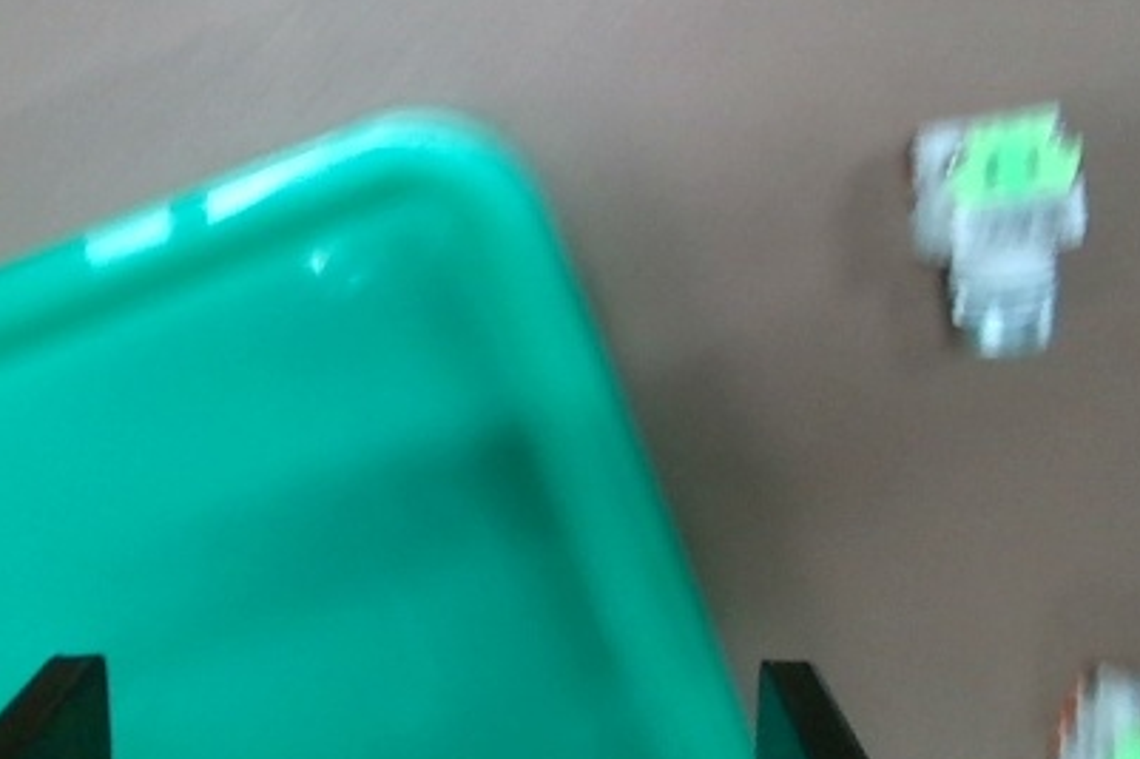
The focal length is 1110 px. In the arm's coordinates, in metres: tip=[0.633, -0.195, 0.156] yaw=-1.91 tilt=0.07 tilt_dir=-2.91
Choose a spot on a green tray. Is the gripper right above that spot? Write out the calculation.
Green tray: at (297, 513)
Spot straight below the gripper: (450, 398)
Error right in the picture ~ -0.046 m
Error up in the picture ~ -0.034 m
Picture right, in the arm's axes = (cos(yaw), sin(yaw)) = (cos(-1.91), sin(-1.91)) = (-0.333, -0.943)
Picture up, in the arm's axes = (-sin(yaw), cos(yaw)) = (0.943, -0.333)
Move = error right * picture right + error up * picture up = -0.046 * (-0.333, -0.943) + (-0.034) * (0.943, -0.333) = (-0.017, 0.055) m
Target = tip + move = (0.633, -0.195) + (-0.017, 0.055) = (0.616, -0.140) m
Distance to move = sqrt((-0.017)**2 + 0.055**2) = 0.058 m
Lined up (within 0.02 m)? 0.058 >= 0.02, so no
